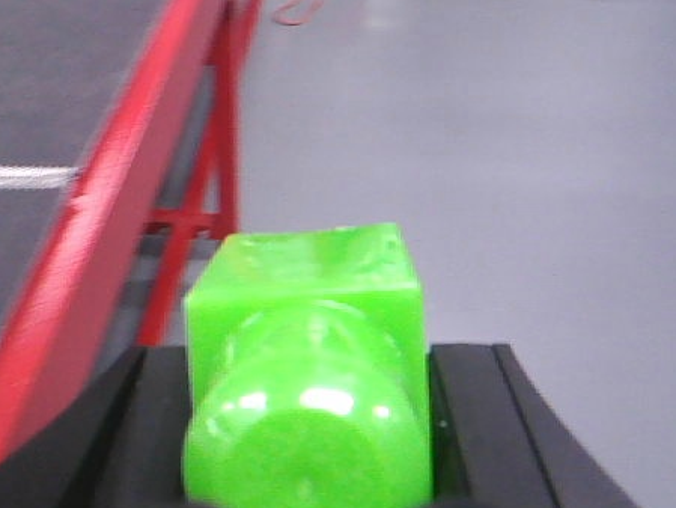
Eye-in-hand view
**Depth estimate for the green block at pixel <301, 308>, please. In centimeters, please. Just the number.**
10.3

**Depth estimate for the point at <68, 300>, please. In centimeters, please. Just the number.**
51.0

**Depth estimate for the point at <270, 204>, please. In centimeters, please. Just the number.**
227.9

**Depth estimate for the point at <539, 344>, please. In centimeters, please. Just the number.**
194.0

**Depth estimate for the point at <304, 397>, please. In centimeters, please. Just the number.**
8.7

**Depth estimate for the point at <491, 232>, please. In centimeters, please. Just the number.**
223.3

